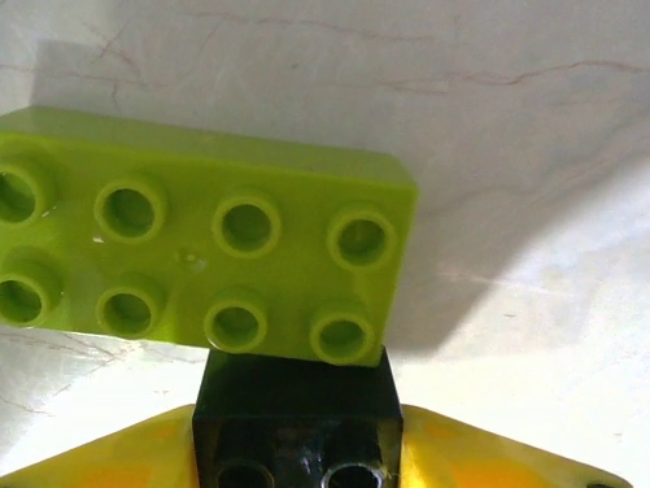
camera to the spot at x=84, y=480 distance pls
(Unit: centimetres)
7cm
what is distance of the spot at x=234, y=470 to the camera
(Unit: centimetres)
8cm
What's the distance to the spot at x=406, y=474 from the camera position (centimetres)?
7cm
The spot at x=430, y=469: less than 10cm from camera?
yes
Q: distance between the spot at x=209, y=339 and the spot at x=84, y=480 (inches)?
1in
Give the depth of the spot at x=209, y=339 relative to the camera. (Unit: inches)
3in
